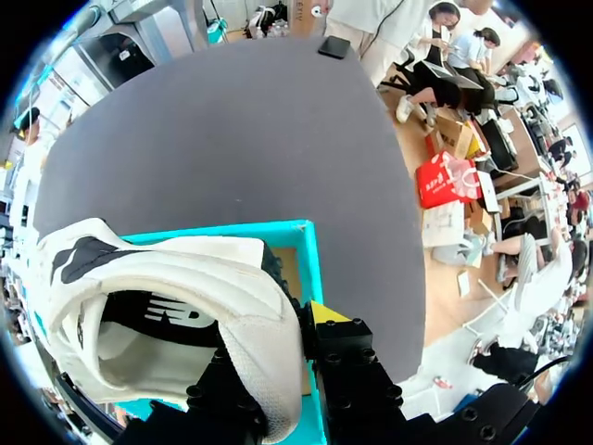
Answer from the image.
**Quick one: pixel <153, 135> nearer the lens than pixel <426, 248>?
A: Yes B: No**
A

**How much distance separates the camera from pixel <449, 230>?
A: 85.8 cm B: 20.7 cm C: 42.2 cm D: 10.2 cm**
A

**Does the camera see pixel <405, 93> from a shorter distance than pixel <317, 233>?
A: Yes B: No**
B

**What distance is pixel <390, 128> from the camera at?
A: 35.5 cm B: 66.1 cm**
A

**Where along the depth axis is pixel <339, 94>, counting from the camera?
A: 6.8 cm B: 36.2 cm C: 20.7 cm D: 11.8 cm**
B

**Not the pixel distance, the real one: how far is pixel <153, 135> from pixel <390, 128>?
A: 5.6 cm B: 25.4 cm C: 12.0 cm D: 53.9 cm**
D

